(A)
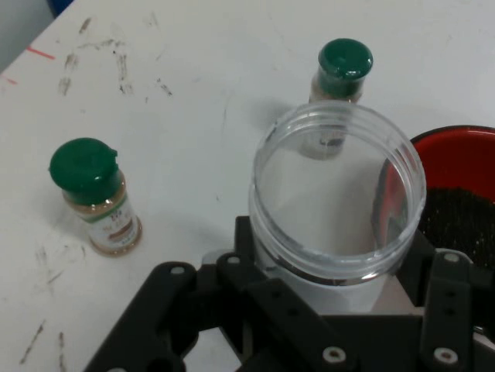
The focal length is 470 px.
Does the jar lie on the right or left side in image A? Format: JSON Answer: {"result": "left"}
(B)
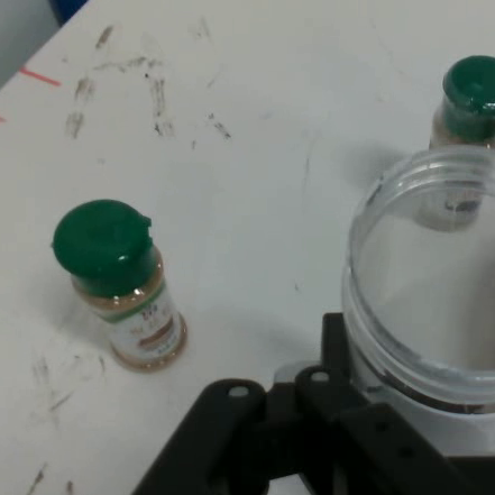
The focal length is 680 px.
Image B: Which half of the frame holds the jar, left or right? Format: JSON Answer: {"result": "left"}
